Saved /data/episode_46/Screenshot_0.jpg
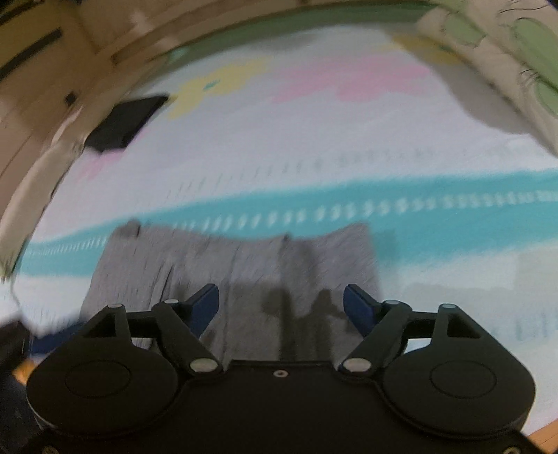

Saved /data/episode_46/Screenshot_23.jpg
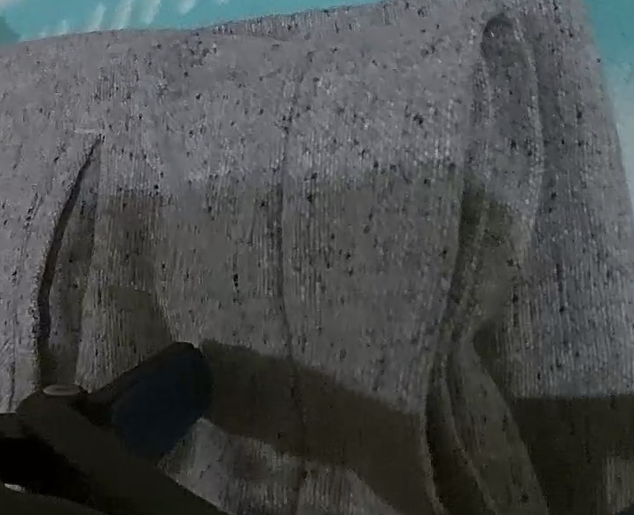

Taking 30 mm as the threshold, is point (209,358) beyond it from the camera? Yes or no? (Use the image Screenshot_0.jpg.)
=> yes
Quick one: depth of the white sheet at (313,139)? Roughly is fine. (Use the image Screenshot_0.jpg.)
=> 342 mm
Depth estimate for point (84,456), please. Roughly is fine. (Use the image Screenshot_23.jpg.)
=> 81 mm
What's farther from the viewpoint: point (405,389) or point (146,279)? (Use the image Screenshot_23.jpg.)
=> point (146,279)
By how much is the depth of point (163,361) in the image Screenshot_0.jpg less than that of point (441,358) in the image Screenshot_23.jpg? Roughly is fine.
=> 63 mm
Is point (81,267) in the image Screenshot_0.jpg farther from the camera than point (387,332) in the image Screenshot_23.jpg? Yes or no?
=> yes
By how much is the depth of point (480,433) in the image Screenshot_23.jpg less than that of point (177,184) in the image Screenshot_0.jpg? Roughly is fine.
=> 262 mm
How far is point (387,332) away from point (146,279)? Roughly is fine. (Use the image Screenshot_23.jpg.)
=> 62 mm
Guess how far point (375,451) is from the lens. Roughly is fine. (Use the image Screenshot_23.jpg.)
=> 124 mm
